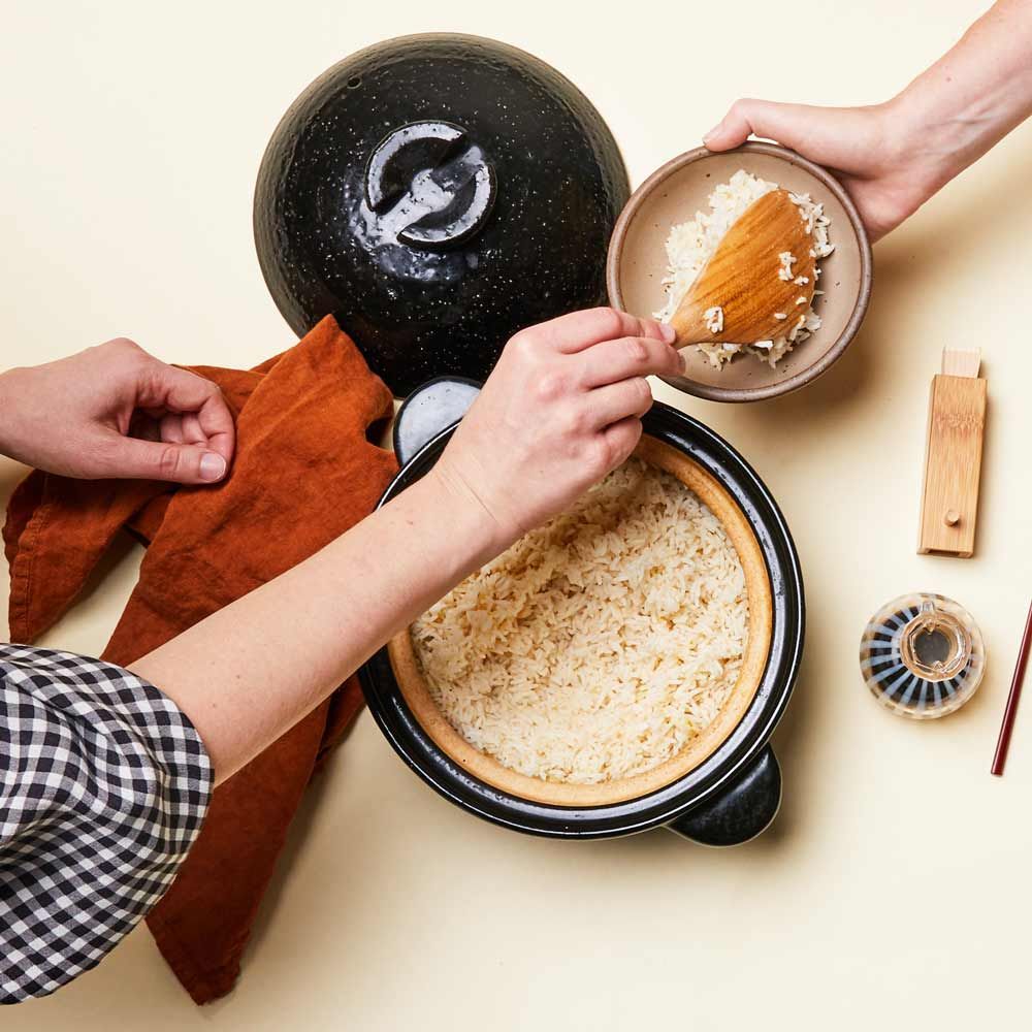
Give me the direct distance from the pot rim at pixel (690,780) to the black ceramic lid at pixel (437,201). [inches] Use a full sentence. distance from the pot rim at pixel (690,780) to the black ceramic lid at pixel (437,201) is roughly 13.8 in
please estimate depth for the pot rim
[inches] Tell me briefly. The depth of the pot rim is 34.0 in.
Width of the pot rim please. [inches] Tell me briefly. For the pot rim, the width is 9.6 in.
